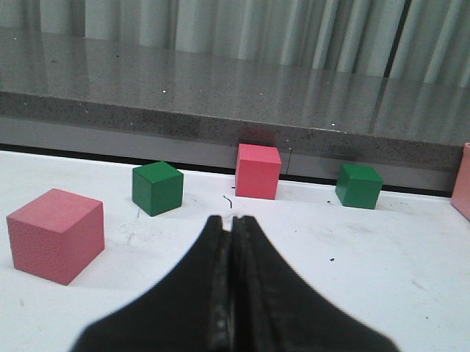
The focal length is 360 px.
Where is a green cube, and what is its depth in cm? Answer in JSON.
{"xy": [157, 182], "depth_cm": 44.3}
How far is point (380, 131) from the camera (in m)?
0.59
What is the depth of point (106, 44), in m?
1.04
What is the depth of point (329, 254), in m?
0.43
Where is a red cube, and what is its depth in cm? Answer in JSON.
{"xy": [258, 161], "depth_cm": 50.4}
